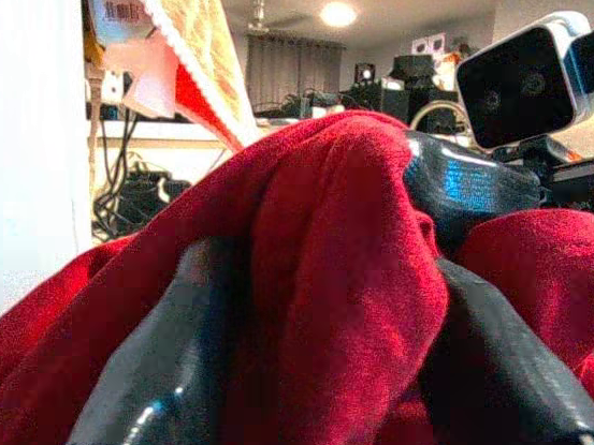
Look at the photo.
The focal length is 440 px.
Input: Taking depth into account, what's the distance between pixel (5, 257) and pixel (88, 264)?
Output: 0.16 meters
Input: I'm trying to tell which is farther from the camera, pixel (93, 329) or pixel (199, 410).
Output: Pixel (93, 329)
Input: Report the point-to-point distance between pixel (515, 230) and pixel (93, 329).
Output: 0.10 meters
Input: Tell me the distance from the viewpoint to pixel (329, 148).
Output: 0.08 meters
Input: Determine the additional camera distance of pixel (88, 264) over pixel (515, 230).
Output: 0.03 meters
Input: Measure how much further back pixel (5, 257) is relative to pixel (551, 138).
Output: 0.09 meters
Input: Please give distance of pixel (551, 138) from pixel (199, 410).
Output: 0.16 meters
